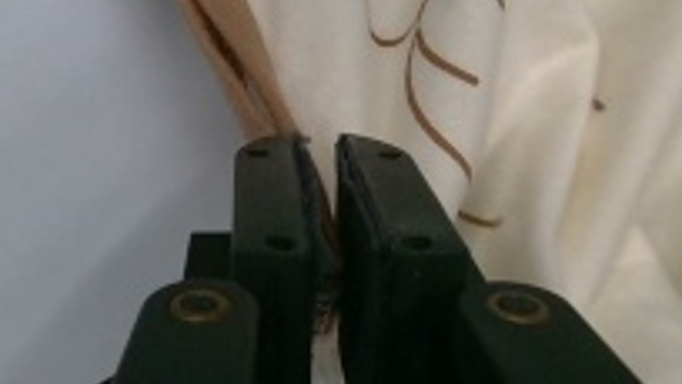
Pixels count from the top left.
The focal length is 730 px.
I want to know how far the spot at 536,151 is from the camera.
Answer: From where the picture was taken, the spot at 536,151 is about 12.6 cm away.
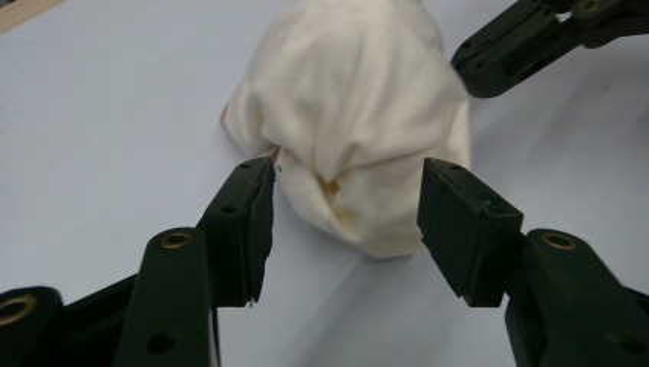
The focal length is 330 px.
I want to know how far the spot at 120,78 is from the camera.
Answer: From where the picture was taken, the spot at 120,78 is about 22.5 cm away.
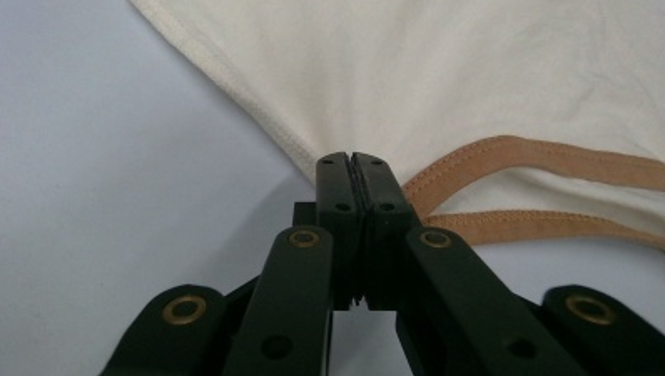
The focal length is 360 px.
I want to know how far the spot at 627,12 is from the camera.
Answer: From where the picture was taken, the spot at 627,12 is about 16.3 cm away.
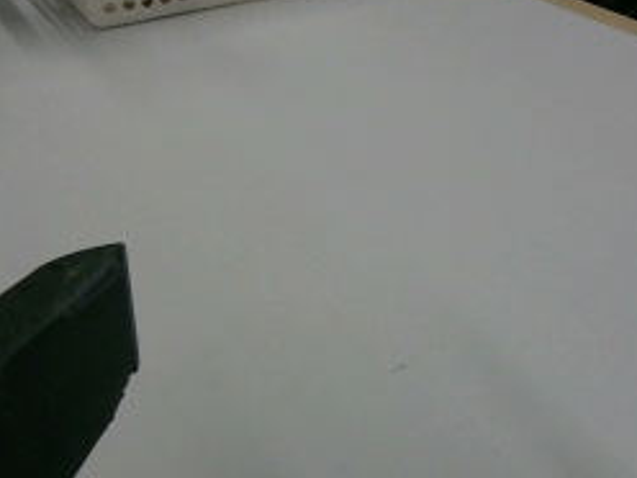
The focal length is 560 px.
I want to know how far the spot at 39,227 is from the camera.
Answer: From where the picture was taken, the spot at 39,227 is about 25.4 cm away.
